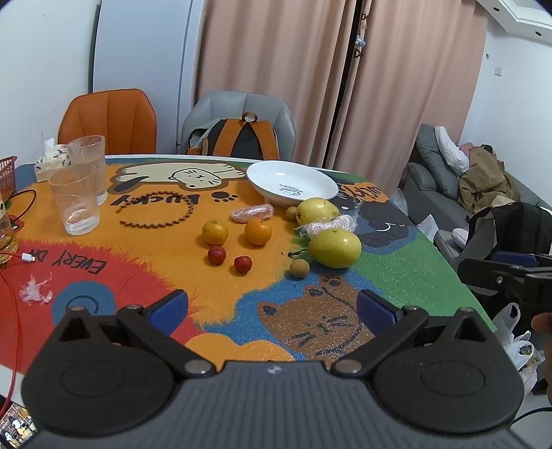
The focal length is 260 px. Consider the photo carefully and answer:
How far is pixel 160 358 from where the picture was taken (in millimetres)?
62

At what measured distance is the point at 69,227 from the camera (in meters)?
0.322

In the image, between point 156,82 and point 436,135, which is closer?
point 156,82

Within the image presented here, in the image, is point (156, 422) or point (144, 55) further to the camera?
point (144, 55)

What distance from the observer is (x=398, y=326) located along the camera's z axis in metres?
0.078

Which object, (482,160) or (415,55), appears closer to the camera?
(415,55)

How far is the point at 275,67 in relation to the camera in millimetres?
1443

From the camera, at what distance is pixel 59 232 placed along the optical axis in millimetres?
328

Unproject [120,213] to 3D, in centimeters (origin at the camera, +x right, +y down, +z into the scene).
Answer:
(-27.6, -2.9, 40.6)

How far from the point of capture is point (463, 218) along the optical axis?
1562mm

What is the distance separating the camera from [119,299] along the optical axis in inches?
10.50

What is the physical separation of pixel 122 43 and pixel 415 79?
6.680ft

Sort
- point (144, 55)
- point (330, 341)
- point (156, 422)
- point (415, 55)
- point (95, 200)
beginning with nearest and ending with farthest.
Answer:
point (156, 422)
point (330, 341)
point (95, 200)
point (144, 55)
point (415, 55)

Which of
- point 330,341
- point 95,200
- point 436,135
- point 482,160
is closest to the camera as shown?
point 330,341

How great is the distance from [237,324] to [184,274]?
104 millimetres

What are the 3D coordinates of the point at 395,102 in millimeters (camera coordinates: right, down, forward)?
(962, -1007, 1680)

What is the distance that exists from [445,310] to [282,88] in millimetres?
1630

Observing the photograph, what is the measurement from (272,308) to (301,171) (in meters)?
0.408

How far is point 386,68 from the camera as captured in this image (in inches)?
58.83

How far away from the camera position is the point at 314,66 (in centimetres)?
148.4

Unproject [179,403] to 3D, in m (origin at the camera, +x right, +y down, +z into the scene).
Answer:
(-0.021, 0.039, 0.044)

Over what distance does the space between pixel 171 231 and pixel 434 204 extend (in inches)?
77.39

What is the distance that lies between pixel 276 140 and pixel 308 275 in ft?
2.456
